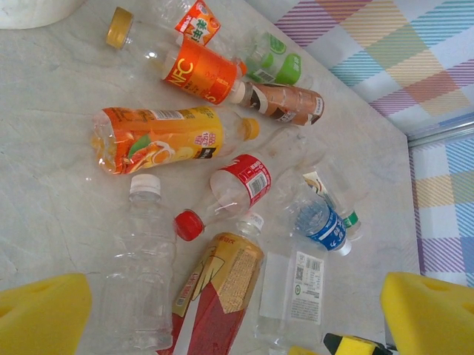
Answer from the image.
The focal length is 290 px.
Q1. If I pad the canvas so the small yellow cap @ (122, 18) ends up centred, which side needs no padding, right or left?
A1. Right

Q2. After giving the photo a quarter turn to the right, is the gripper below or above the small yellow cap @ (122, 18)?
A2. Below

